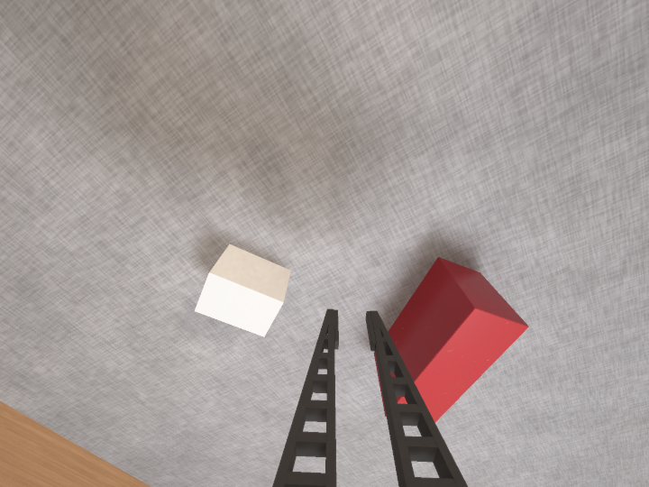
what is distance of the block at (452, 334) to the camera 16.8 cm
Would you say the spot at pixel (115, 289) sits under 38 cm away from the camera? yes
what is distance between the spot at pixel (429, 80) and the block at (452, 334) 15.2 cm
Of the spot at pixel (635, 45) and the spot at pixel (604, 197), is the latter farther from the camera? yes
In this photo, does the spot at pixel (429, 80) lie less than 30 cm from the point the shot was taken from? yes
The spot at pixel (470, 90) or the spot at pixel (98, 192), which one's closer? the spot at pixel (470, 90)
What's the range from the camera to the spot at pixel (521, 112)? 16.6 cm
